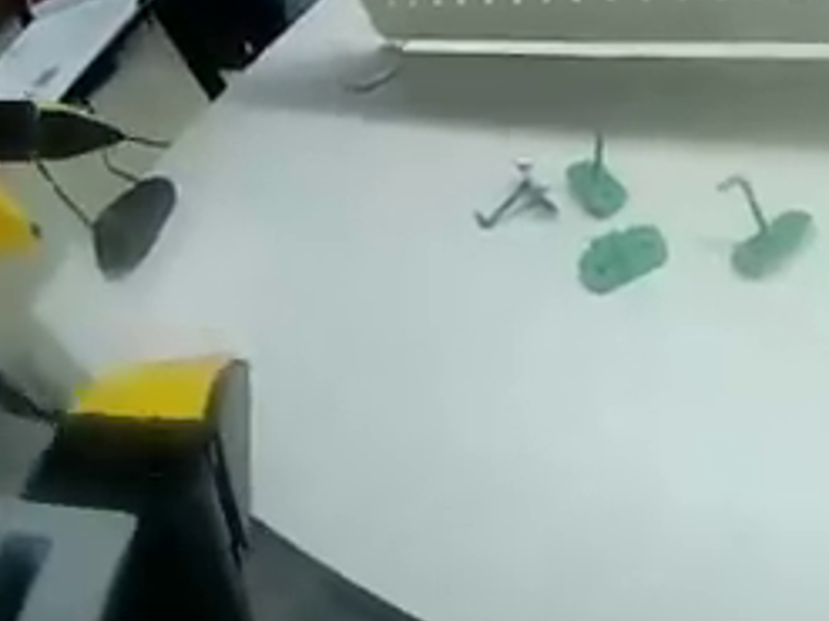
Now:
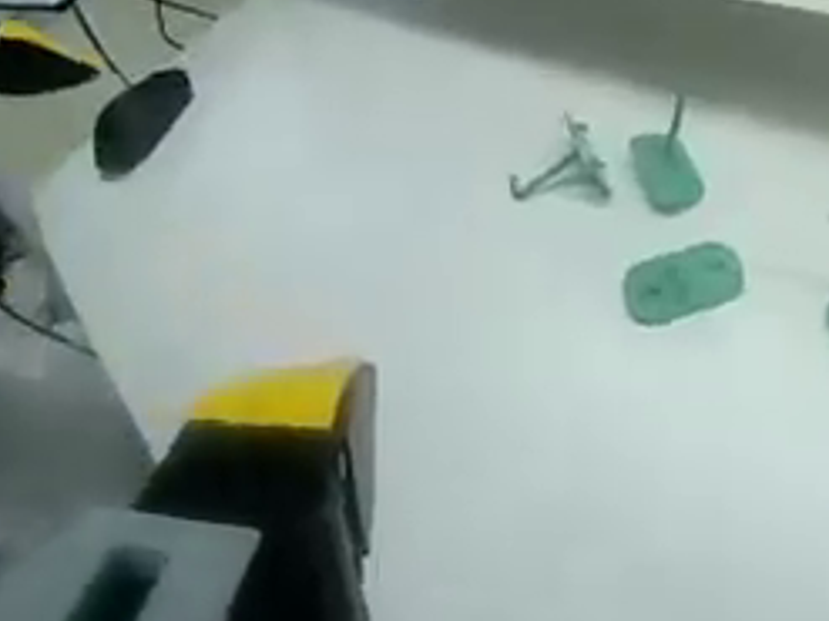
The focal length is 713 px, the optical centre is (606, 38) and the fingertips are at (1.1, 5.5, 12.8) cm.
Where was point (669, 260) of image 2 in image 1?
[612, 243]
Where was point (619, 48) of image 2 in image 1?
[545, 107]
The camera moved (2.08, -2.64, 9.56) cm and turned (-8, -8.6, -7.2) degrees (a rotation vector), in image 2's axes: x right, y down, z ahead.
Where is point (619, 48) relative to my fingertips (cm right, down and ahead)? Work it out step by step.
Same point in image 1: (545, 107)
Lens distortion: small
Corrected for the turn = (545, 107) rotated by (8, 8.6, 7.2) degrees = (650, 6)
Shift in y = 6 − 48 = -42 px
Pixels from centre = 6 − 38 = -32 px
Depth = (focal length × move down − pixels from centre × move ahead) / shift = (713 × (-2.64) − (-32) × 9.56) / (-42) = (-1882.32 − (-305.92)) / (-42) = -1576.4 / (-42) = 37.5 cm
Right of the camera = (x − centre x) × depth / focal length = (619 − 606) × 37.5 / 713 = 0.7 cm
Down from the camera = (y − centre y) × depth / focal length = (48 − 38) × 37.5 / 713 = 0.5 cm
From the fingertips = (right, down, depth) − fingertips = (0.7, 0.5, 37.5) − (1.1, 5.5, 12.8) = (-0.4, -5.0, 24.7) cm
Is that point where the fingertips would close? no
